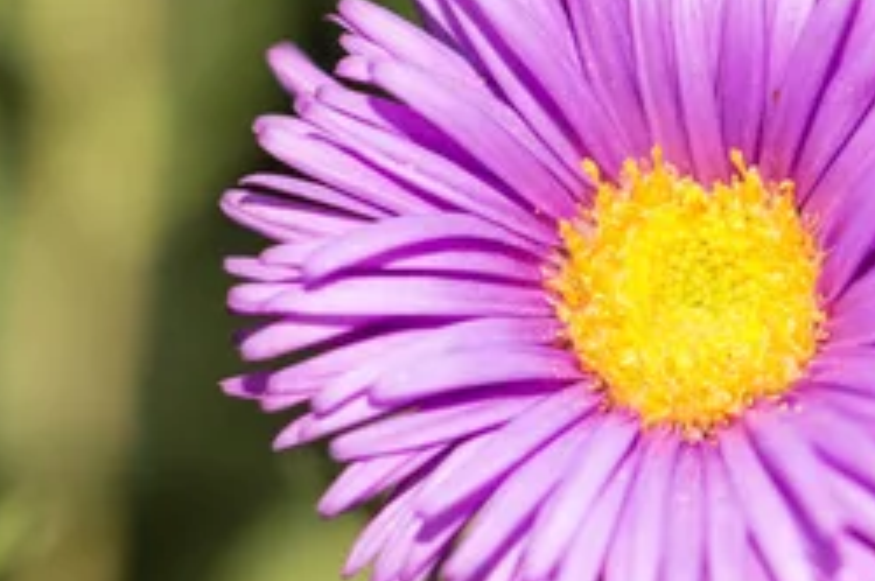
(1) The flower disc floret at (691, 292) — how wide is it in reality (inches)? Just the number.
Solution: 0.4
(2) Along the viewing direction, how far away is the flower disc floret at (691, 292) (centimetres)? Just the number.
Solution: 15.8
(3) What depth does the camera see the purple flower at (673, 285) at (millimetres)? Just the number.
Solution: 158
